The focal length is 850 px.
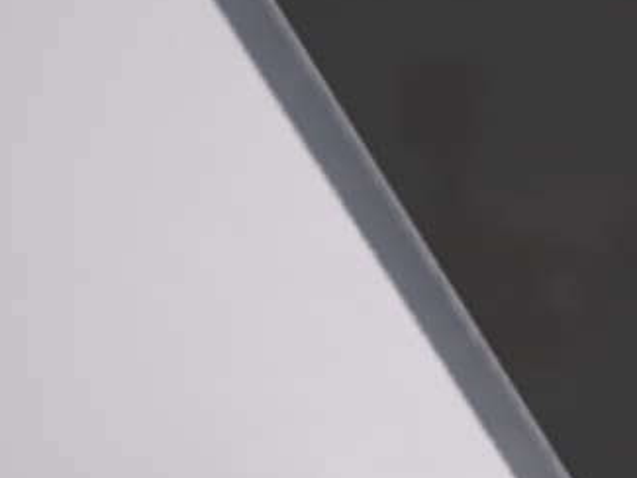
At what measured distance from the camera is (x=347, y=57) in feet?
0.545

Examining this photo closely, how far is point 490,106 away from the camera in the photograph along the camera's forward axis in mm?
164

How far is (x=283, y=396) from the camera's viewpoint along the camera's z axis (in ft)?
0.610

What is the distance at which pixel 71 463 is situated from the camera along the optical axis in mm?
195

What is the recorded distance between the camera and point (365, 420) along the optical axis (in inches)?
7.25

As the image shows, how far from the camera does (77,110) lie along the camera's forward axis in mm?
183

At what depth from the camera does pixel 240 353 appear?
186 mm

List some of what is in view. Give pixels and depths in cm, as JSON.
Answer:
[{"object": "phone", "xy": [585, 163], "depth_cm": 16.3}]
